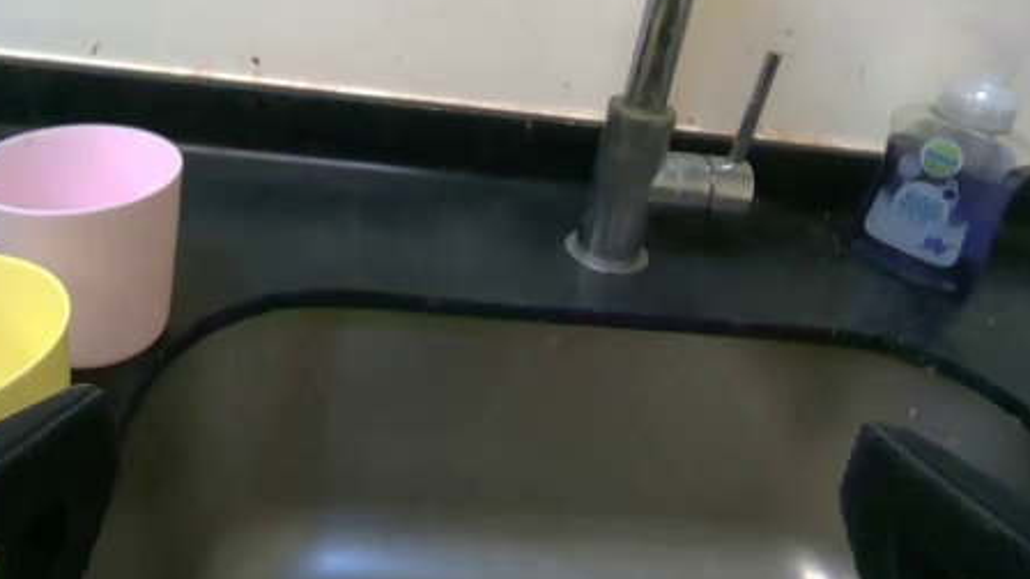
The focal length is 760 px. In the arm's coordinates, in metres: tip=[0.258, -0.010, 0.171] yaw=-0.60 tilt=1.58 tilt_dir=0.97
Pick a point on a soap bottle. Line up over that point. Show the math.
Soap bottle: pixel (959, 161)
Where the gripper would land: below the picture
Error right in the picture ≈ 0.274 m
Error up in the picture ≈ 0.315 m
Picture right, in the arm's axes = (cos(yaw), sin(yaw)) = (cos(-0.60), sin(-0.60)) = (0.825, -0.565)
Picture up, in the arm's axes = (-sin(yaw), cos(yaw)) = (0.565, 0.825)
Move = error right × picture right + error up × picture up = 0.274 × (0.825, -0.565) + 0.315 × (0.565, 0.825) = (0.404, 0.105) m
Target = tip + move = (0.258, -0.010) + (0.404, 0.105) = (0.662, 0.095) m
Distance to move = √(0.404² + 0.105²) = 0.417 m
Lined up to begin with (within 0.02 m)? 0.417 ≥ 0.02, so no
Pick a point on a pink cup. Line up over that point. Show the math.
Pink cup: pixel (72, 187)
Where the gripper would land: below the picture
Error right in the picture ≈ -0.169 m
Error up in the picture ≈ 0.207 m
Picture right, in the arm's axes = (cos(yaw), sin(yaw)) = (cos(-0.60), sin(-0.60)) = (0.825, -0.565)
Picture up, in the arm's axes = (-sin(yaw), cos(yaw)) = (0.565, 0.825)
Move = error right × picture right + error up × picture up = -0.169 × (0.825, -0.565) + 0.207 × (0.565, 0.825) = (-0.022, 0.266) m
Target = tip + move = (0.258, -0.010) + (-0.022, 0.266) = (0.236, 0.256) m
Distance to move = √((-0.022)² + 0.266²) = 0.267 m
Lined up to begin with (within 0.02 m)? 0.267 ≥ 0.02, so no
